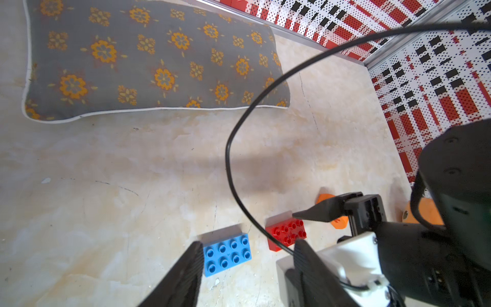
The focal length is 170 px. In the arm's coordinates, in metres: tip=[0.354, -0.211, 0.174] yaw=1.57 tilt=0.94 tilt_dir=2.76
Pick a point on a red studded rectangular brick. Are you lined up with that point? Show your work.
Red studded rectangular brick: at (287, 230)
Spot straight below the gripper: (193, 235)
Gap right in the image ≈ 0.140 m
Gap up in the image ≈ 0.003 m
Image right, in the arm's axes = (cos(yaw), sin(yaw)) = (cos(1.57), sin(1.57)) = (0.001, 1.000)
Image up, in the arm's axes = (-sin(yaw), cos(yaw)) = (-1.000, 0.001)
Move = gap right × image right + gap up × image up = 0.140 × (0.001, 1.000) + 0.003 × (-1.000, 0.001) = (-0.003, 0.140) m
New position = tip + move = (0.354, -0.211) + (-0.003, 0.140) = (0.351, -0.071) m
Length of the move = √((-0.003)² + 0.140²) = 0.140 m
Lined up (within 0.02 m)? 0.140 ≥ 0.02, so no
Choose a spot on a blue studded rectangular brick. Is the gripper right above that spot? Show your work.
Blue studded rectangular brick: at (229, 253)
Spot straight below the gripper: (193, 235)
Gap right in the image ≈ 0.045 m
Gap up in the image ≈ -0.020 m
Image right, in the arm's axes = (cos(yaw), sin(yaw)) = (cos(1.57), sin(1.57)) = (0.001, 1.000)
Image up, in the arm's axes = (-sin(yaw), cos(yaw)) = (-1.000, 0.001)
Move = gap right × image right + gap up × image up = 0.045 × (0.001, 1.000) + (-0.020) × (-1.000, 0.001) = (0.020, 0.045) m
New position = tip + move = (0.354, -0.211) + (0.020, 0.045) = (0.374, -0.166) m
Length of the move = √(0.020² + 0.045²) = 0.049 m
Lined up (within 0.02 m)? 0.049 ≥ 0.02, so no
